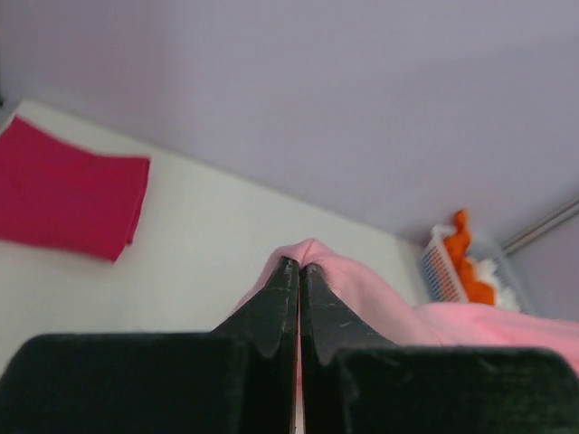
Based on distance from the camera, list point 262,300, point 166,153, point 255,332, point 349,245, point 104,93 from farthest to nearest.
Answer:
point 349,245, point 166,153, point 104,93, point 262,300, point 255,332

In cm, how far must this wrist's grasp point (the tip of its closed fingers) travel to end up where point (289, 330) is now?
6.8

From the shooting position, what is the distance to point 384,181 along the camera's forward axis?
2.868 ft

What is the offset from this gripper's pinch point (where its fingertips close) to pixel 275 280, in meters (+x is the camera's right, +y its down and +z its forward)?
(-0.007, -0.001, -0.034)

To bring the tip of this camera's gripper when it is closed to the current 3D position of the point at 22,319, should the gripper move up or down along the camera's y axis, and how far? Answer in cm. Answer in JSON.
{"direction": "down", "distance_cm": 11.1}

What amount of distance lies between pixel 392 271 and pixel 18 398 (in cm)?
93.4

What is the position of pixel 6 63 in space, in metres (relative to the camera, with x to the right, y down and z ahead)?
(-0.477, -0.259, 0.662)

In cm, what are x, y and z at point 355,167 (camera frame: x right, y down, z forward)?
(14.2, -10.7, 84.5)

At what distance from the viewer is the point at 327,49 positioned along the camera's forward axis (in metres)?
0.646

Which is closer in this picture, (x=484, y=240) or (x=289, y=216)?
(x=289, y=216)

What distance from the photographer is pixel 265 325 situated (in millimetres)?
83

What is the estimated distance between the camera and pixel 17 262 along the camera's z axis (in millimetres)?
536

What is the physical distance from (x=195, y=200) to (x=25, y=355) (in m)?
0.739

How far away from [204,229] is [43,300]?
27.9 cm

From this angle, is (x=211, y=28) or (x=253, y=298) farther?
(x=211, y=28)

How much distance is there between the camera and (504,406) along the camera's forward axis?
0.030 meters

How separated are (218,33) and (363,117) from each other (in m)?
0.300

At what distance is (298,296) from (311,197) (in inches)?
31.90

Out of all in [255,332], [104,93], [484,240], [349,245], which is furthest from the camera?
[484,240]

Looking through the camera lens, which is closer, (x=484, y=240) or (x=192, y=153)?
(x=192, y=153)

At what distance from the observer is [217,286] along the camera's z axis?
665 millimetres

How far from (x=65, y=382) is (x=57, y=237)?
0.613 meters

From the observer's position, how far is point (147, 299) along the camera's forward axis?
1.942 feet

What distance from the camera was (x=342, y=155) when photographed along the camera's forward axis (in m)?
0.818

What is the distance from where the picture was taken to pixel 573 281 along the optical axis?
89.3 cm

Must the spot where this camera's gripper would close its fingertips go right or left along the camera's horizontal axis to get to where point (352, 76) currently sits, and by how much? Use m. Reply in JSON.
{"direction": "right", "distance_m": 0.107}

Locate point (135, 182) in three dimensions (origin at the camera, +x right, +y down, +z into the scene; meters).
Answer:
(-0.265, -0.060, 0.677)
